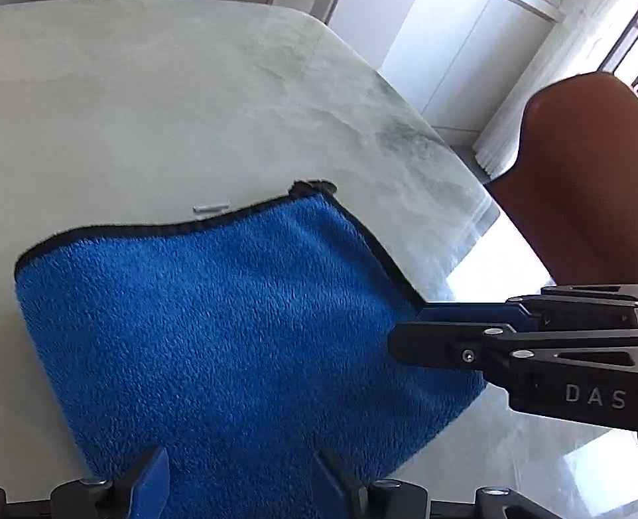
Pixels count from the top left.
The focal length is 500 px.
Camera distance of the folded blue towel at [231, 348], in millimetres? Number only.
Answer: 191
How far away from the viewer does the point at [467, 184] sit, in millimetres? Number only.
Answer: 420
Estimate the camera's range to the point at [412, 372]. Use millimetres. Number only.
Answer: 223
